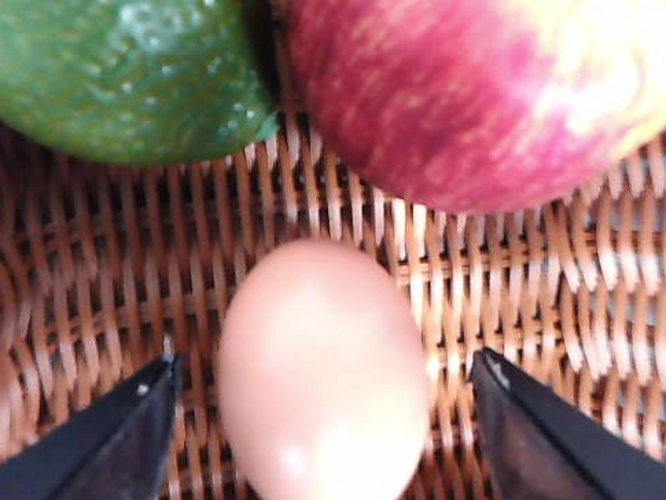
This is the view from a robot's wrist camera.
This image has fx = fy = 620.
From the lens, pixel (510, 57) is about eight centimetres away.
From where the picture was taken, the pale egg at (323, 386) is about twelve centimetres away.
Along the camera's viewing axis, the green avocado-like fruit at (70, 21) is nine centimetres out.
